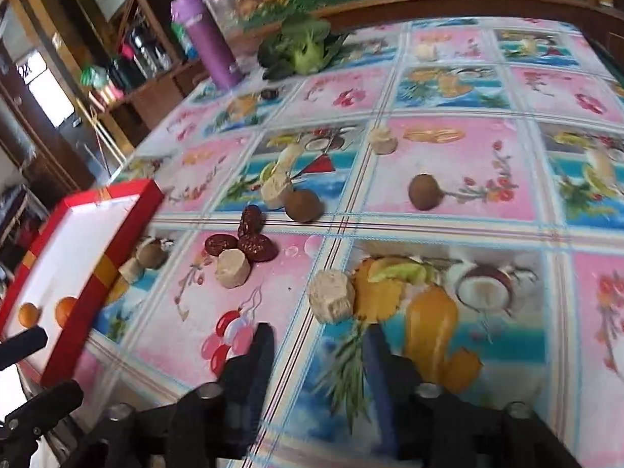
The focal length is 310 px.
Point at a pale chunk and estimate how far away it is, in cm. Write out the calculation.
Location: (332, 295)
Edge pixels: (331, 269), (331, 323)
Apparent size = 323 - 269 = 54 px
Physical size ≈ 3.0 cm
Depth = focal length × physical size / apparent size = 310 × 3.0 / 54 = 17.2 cm
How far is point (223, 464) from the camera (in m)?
0.132
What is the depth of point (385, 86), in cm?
33.4
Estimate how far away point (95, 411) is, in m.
0.176
